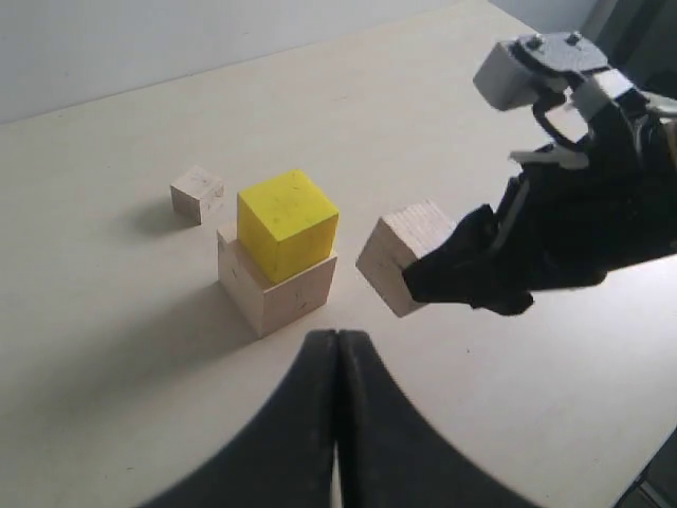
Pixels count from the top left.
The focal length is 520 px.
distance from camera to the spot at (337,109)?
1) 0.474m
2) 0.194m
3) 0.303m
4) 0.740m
4)
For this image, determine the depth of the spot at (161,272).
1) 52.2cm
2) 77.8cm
1)
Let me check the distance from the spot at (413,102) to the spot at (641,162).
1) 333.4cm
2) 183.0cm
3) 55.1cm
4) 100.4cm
3)
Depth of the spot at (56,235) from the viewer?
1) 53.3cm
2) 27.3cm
1)
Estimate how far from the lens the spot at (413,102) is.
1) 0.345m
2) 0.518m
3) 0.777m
3)
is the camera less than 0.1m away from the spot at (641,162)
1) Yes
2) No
2)
